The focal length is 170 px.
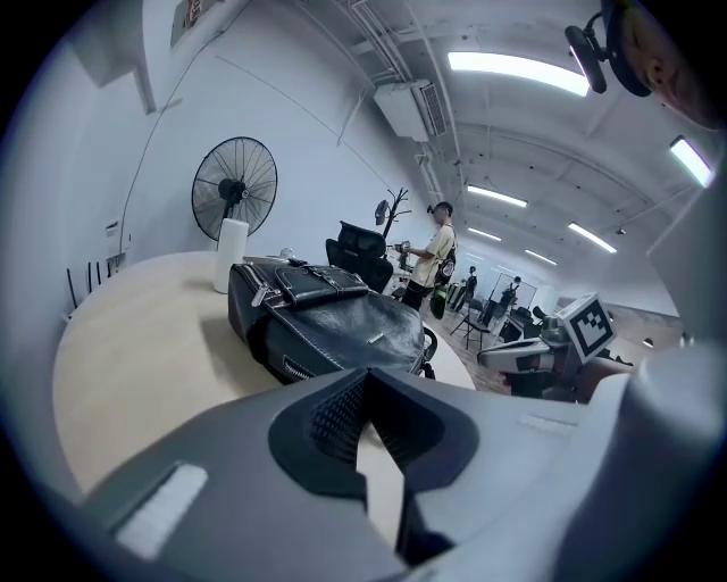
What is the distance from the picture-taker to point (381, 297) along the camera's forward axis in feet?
1.20

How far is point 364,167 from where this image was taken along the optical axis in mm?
2103

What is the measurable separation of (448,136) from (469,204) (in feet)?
6.68

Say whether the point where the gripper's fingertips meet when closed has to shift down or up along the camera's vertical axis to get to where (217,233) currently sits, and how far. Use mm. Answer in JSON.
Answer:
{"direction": "up", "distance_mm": 460}

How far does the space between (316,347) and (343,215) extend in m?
2.28

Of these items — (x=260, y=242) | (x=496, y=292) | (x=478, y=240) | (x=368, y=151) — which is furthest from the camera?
(x=478, y=240)

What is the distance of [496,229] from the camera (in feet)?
12.44

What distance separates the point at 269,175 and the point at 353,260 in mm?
988

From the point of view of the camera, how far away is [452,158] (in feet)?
8.14

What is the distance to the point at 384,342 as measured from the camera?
0.24 meters

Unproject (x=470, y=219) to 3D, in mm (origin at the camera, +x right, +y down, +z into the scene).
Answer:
(3004, -1922, 4220)

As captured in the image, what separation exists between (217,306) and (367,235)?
79.6 centimetres

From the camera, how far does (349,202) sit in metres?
2.17

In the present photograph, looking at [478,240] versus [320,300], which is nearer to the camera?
[320,300]

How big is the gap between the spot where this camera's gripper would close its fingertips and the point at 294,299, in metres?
0.14

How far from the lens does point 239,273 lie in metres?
0.23

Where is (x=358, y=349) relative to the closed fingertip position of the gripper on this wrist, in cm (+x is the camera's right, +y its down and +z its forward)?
(-1.5, 2.0, 8.6)

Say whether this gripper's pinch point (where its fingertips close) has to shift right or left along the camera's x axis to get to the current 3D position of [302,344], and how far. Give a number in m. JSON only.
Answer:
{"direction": "left", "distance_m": 0.069}

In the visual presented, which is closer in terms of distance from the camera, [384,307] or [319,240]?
[384,307]

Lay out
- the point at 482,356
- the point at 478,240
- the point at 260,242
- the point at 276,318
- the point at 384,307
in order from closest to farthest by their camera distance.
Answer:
the point at 276,318
the point at 482,356
the point at 384,307
the point at 260,242
the point at 478,240

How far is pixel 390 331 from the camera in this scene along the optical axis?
26.8 centimetres

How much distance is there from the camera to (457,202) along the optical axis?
12.696 feet

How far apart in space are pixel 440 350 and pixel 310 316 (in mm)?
420

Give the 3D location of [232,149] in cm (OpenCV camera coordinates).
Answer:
(-91.4, -95.8, 81.2)

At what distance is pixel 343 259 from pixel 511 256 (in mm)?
4760

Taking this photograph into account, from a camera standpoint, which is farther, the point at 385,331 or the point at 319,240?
the point at 319,240

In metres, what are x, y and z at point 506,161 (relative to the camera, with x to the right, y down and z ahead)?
(2.346, -2.091, 1.969)
